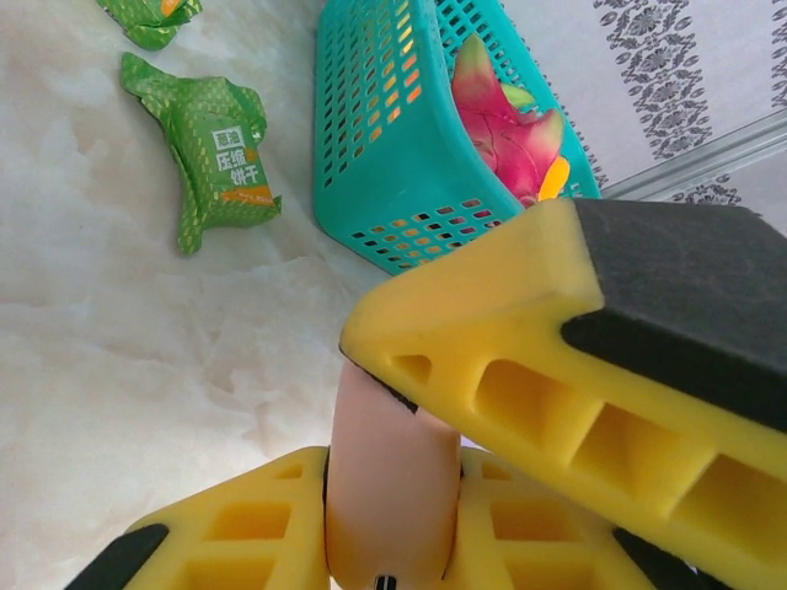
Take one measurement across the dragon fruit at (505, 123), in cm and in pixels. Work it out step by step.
Physical span ≈ 9.1 cm
Edges: (455, 73), (550, 168)
Span in the image = √((550 − 455)² + (168 − 73)²) = 134 px
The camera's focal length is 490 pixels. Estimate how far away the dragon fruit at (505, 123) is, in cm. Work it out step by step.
Depth = focal length × physical span ÷ span in the image = 490 × 9.1 ÷ 134 = 33.3 cm
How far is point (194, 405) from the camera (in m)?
0.173
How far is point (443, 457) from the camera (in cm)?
7.0
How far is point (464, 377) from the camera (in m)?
0.060
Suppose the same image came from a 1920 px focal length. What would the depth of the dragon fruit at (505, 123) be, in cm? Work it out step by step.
Depth = focal length × physical span ÷ span in the image = 1920 × 9.1 ÷ 134 = 130.4 cm
